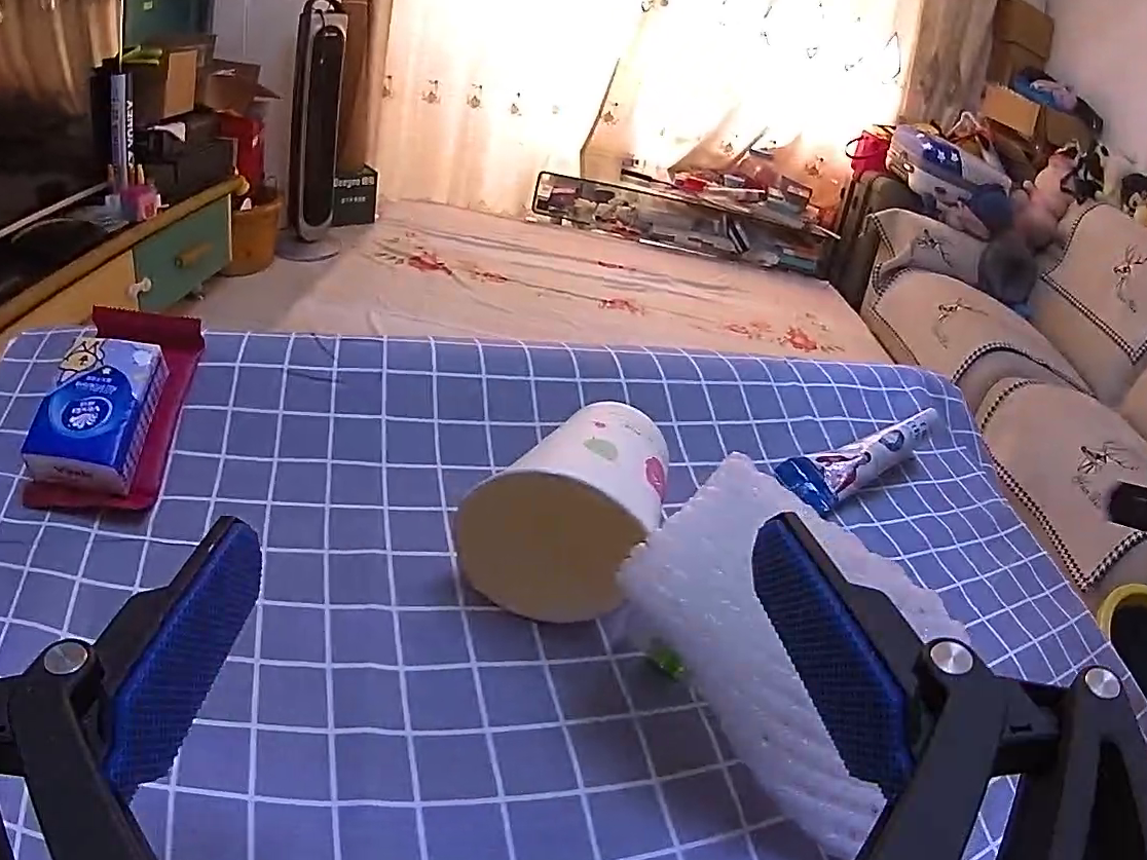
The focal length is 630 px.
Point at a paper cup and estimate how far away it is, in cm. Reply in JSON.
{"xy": [563, 511], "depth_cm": 21.1}
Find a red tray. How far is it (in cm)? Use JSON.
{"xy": [177, 382], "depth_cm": 29.5}
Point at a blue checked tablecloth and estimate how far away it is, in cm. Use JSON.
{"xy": [349, 757], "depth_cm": 17.0}
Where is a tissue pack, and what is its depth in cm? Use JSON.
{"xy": [93, 418], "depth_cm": 24.0}
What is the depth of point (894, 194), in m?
2.020
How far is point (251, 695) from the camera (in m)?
0.183
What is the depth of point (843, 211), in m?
2.401
